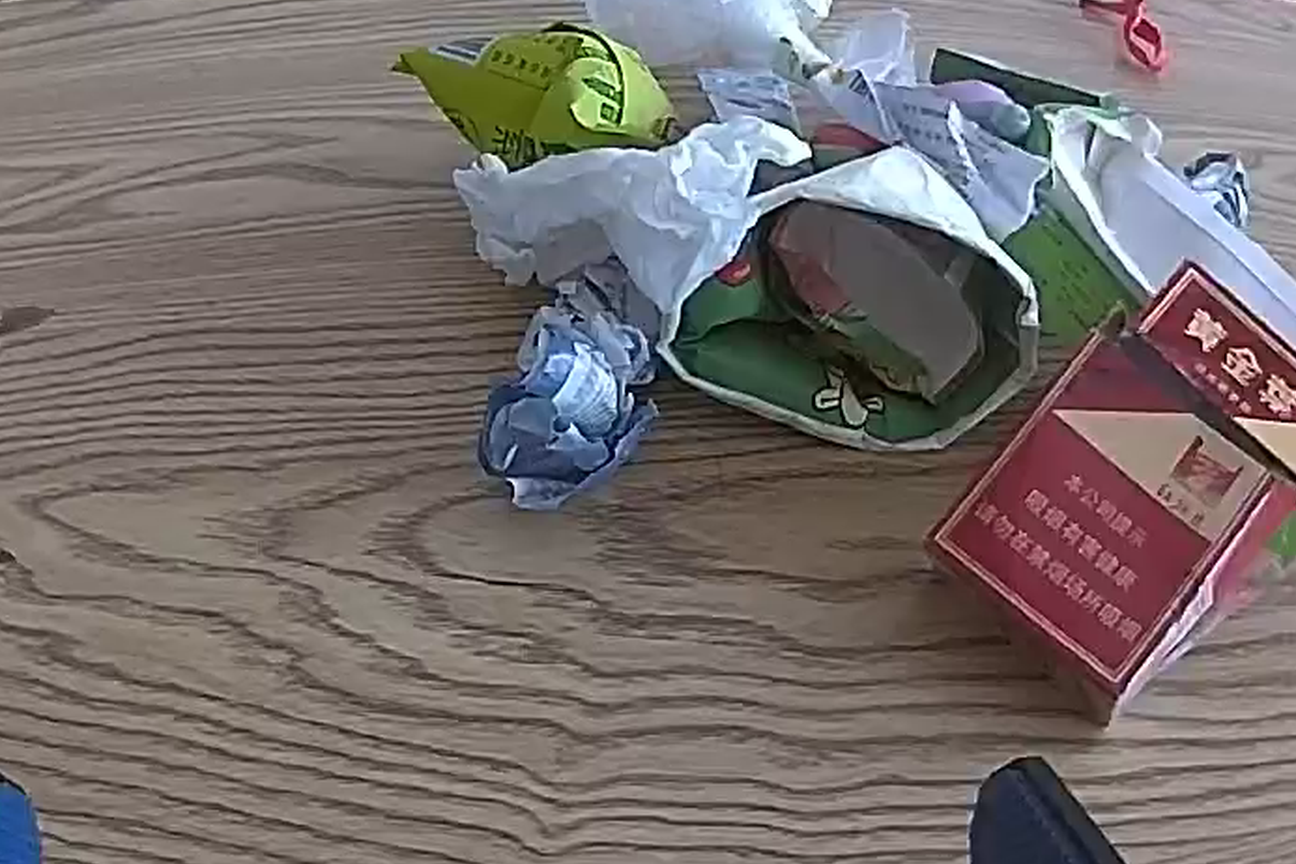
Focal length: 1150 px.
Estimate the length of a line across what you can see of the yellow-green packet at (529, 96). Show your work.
Physical size ≈ 6.5 cm
Edge pixels: (439, 110), (655, 78)
Size in the image = √((655 - 439)² + (110 - 78)²) = 218 px
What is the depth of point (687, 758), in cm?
22.4
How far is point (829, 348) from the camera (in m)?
0.279
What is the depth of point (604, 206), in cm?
27.1
